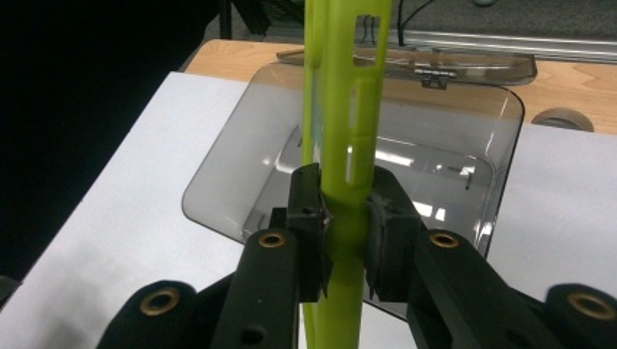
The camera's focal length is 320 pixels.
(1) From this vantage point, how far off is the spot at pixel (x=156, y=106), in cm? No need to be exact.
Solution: 51 centimeters.
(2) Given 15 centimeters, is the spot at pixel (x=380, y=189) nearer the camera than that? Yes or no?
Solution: Yes.
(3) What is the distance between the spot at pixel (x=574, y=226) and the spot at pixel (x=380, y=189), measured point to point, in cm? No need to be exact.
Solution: 25 centimeters.
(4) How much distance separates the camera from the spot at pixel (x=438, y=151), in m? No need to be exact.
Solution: 0.31 meters.
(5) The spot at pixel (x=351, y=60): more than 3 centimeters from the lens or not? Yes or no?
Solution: Yes.
